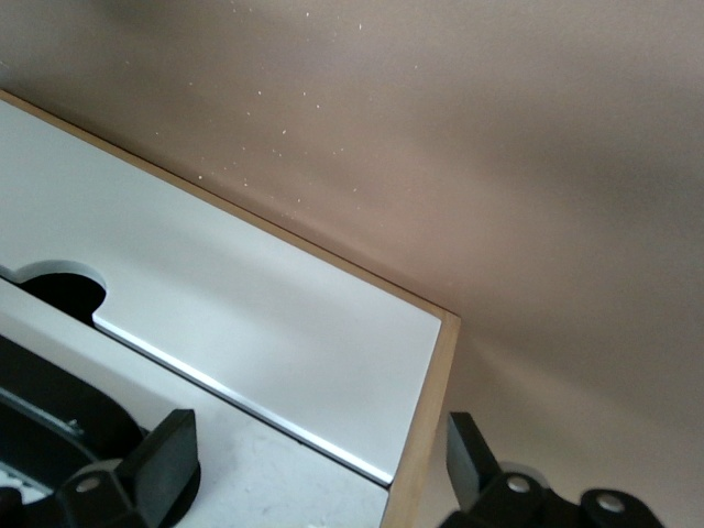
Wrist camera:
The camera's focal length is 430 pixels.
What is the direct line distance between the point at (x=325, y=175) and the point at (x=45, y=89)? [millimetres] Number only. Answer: 197
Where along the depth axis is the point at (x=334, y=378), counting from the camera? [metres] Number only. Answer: 0.193
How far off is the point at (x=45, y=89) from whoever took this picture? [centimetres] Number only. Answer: 26.9
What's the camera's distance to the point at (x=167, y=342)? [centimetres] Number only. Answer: 18.3
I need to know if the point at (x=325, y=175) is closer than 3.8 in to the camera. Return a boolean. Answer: false
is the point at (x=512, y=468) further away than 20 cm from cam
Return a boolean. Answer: true
